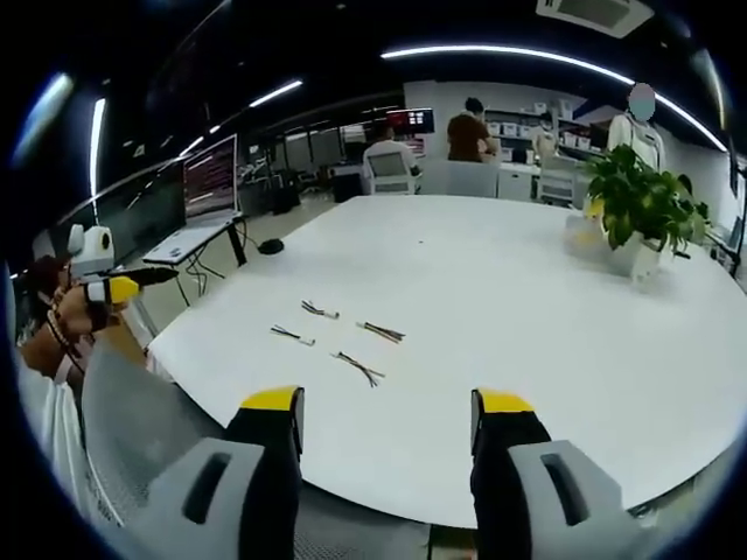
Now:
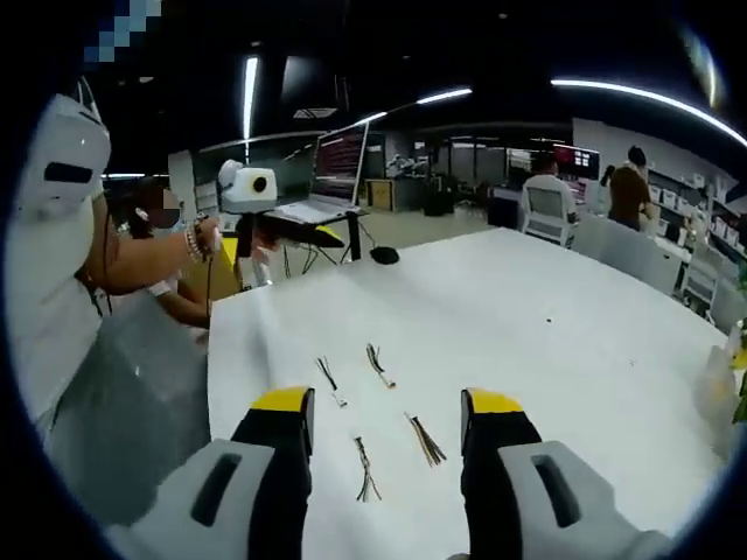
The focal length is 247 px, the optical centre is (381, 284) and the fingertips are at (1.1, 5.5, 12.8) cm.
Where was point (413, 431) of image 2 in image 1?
[372, 332]
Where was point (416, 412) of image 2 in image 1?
[364, 319]
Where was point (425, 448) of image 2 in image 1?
[387, 336]
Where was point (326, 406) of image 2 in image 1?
[300, 350]
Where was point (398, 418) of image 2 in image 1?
[355, 331]
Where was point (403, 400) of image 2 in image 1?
[350, 319]
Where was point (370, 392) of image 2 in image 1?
[324, 326]
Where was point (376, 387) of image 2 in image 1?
[326, 322]
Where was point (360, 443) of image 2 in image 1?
[344, 356]
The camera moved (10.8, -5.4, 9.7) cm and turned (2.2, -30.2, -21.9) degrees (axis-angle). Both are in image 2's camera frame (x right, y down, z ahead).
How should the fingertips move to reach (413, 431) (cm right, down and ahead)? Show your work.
Same point in image 1: (372, 332)
Lens distortion: too large to triangulate
Depth by eye ≈ 24.6 cm
Right of the camera ≈ 3.7 cm
Down from the camera ≈ 16.9 cm
Offset = (right, down, depth) - fingertips = (3.7, 16.9, 24.6) - (1.1, 5.5, 12.8) = (2.6, 11.4, 11.8) cm
Between the fingers? no
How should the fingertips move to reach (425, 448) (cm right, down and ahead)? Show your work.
Same point in image 1: (387, 336)
Lens distortion: too large to triangulate
Depth by eye ≈ 22.4 cm
Right of the camera ≈ 4.8 cm
Down from the camera ≈ 18.1 cm
Offset = (right, down, depth) - fingertips = (4.8, 18.1, 22.4) - (1.1, 5.5, 12.8) = (3.7, 12.6, 9.6) cm
Between the fingers? no
